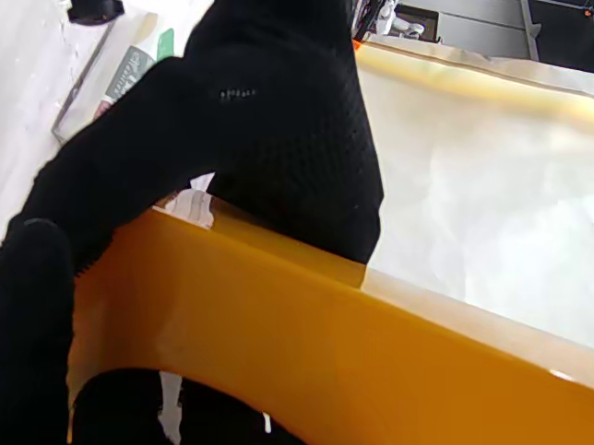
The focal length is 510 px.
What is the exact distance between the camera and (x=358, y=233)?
167 millimetres

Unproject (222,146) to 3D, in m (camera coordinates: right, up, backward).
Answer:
(-0.019, 0.020, -0.128)

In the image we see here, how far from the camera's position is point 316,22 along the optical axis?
0.15 metres

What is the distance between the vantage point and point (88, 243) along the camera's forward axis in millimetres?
112

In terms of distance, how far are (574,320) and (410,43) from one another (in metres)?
0.67

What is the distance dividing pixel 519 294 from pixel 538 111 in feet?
1.59

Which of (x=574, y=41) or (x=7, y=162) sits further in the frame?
(x=574, y=41)

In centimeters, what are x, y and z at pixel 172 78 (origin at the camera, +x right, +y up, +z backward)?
(-3.1, 3.6, -12.2)

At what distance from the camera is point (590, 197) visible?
3.113ft

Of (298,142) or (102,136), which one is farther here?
(298,142)

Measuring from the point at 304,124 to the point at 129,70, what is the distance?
0.23m

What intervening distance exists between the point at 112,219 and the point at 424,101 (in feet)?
3.31

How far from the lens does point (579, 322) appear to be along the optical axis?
2.461ft

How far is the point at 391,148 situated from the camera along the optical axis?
3.084 feet

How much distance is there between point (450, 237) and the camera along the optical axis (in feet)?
2.68

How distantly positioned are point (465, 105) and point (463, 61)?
0.14 metres

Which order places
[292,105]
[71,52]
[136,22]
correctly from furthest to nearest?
[136,22] → [71,52] → [292,105]

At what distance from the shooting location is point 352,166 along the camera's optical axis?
0.518ft

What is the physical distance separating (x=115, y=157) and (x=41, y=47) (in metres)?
0.21

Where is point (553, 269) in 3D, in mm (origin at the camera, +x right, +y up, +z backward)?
(374, -70, -820)

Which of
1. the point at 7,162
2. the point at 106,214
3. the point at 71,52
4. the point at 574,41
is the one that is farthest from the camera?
the point at 574,41

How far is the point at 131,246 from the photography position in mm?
116

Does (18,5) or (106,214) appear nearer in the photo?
(106,214)
